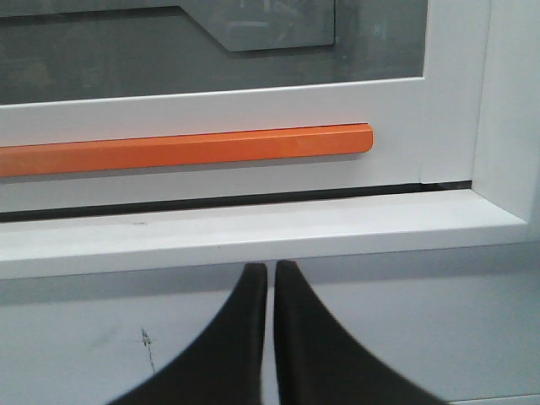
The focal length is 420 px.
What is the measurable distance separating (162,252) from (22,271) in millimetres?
110

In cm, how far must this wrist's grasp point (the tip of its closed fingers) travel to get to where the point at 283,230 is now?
22.8

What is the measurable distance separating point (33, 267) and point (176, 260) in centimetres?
10.8

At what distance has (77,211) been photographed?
326 millimetres

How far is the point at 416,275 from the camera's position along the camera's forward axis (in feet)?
1.171

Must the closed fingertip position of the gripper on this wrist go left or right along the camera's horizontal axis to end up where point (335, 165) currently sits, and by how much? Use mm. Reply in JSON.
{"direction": "right", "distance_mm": 51}

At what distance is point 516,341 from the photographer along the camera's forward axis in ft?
1.281

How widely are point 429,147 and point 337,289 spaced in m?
0.149

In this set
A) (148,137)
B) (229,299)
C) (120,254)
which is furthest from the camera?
(148,137)

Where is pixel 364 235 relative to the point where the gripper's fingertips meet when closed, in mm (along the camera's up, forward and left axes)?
(-6, 197, -70)

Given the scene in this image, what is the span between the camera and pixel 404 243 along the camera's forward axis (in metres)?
0.337

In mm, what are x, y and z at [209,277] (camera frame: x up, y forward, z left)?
(-77, 363, 55)

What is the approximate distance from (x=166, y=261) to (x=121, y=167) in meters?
0.092

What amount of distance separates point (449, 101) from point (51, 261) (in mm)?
337

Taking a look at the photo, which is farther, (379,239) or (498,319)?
(498,319)

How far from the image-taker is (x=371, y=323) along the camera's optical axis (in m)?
0.398

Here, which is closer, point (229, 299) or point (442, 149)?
point (229, 299)

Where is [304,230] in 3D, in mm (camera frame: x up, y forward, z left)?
(-34, 338, -26)

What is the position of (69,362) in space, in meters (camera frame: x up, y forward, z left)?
(-0.166, 0.397, 0.194)

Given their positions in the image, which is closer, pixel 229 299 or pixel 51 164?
pixel 229 299

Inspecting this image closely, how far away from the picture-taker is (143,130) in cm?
34.8

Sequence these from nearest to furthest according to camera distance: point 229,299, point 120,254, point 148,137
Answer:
point 229,299, point 120,254, point 148,137

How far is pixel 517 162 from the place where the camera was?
1.104 feet

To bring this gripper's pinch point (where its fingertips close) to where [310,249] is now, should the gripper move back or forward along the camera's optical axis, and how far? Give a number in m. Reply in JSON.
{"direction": "forward", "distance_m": 0.212}

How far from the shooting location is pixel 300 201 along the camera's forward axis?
1.130 ft

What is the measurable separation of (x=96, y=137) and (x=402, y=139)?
0.268 metres

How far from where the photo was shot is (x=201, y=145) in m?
0.360
